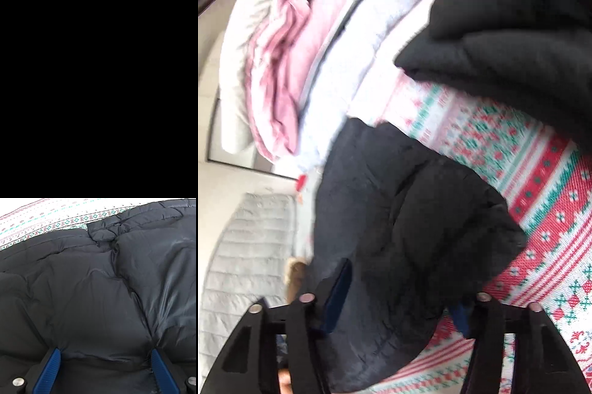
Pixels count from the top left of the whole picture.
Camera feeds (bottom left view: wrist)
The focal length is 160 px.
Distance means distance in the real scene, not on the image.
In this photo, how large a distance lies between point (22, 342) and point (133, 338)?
0.307ft

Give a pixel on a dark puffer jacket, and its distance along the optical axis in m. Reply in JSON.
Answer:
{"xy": [111, 293], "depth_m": 0.137}

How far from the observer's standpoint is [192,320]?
4.54 inches

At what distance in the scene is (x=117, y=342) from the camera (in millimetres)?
114

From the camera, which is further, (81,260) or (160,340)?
(81,260)

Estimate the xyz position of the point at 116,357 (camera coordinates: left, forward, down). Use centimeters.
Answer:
(-1.4, 11.4, 4.7)

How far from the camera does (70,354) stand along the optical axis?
0.12 meters

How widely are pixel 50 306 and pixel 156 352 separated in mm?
97

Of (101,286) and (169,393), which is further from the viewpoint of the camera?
(101,286)

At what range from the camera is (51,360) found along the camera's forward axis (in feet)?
0.31

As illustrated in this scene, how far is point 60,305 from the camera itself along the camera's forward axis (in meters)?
0.14

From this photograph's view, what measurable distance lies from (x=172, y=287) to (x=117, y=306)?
0.05m

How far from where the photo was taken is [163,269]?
143mm

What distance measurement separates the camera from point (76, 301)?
0.14 m

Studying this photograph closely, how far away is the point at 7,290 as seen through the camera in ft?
0.52

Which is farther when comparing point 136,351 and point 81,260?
point 81,260

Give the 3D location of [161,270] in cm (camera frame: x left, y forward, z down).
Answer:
(-6.0, 14.2, -2.5)

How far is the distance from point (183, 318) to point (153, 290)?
0.118 feet
